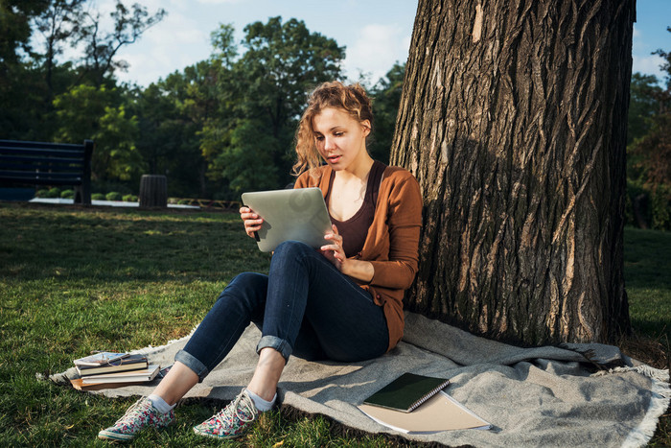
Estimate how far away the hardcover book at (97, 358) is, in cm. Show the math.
Edge pixels: (74, 364), (127, 352)
Physical size: about 27.4 cm
Apparent size = sqrt((127 - 74)^2 + (364 - 352)^2) = 54 px
Focal length: about 540 px
Depth = focal length * physical size / apparent size = 540 * 27.4 / 54 = 274.0 cm
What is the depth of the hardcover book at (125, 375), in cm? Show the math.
Edge pixels: (82, 383), (159, 369)
Physical size: about 38.9 cm
Apparent size = sqrt((159 - 82)^2 + (383 - 369)^2) = 78 px
Depth = focal length * physical size / apparent size = 540 * 38.9 / 78 = 269.3 cm
